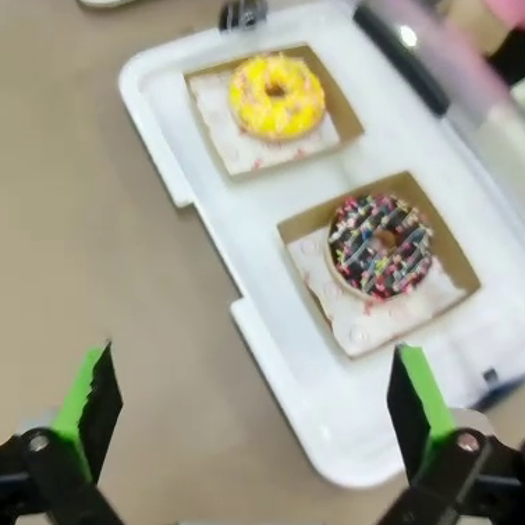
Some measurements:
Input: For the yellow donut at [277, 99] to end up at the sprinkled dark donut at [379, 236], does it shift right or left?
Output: right
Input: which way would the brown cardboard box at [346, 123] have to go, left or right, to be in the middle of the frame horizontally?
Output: left
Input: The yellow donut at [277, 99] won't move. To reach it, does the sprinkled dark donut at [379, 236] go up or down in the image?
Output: up
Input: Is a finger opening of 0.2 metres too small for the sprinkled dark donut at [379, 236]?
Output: nope
